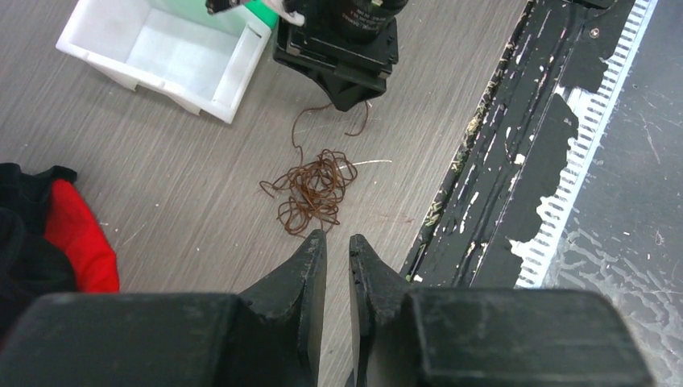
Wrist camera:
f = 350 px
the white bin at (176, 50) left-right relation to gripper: Left
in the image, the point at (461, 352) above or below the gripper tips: Below
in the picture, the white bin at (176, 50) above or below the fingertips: Above
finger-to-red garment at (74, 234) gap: 0.392 m
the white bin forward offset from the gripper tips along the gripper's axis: 0.332 m
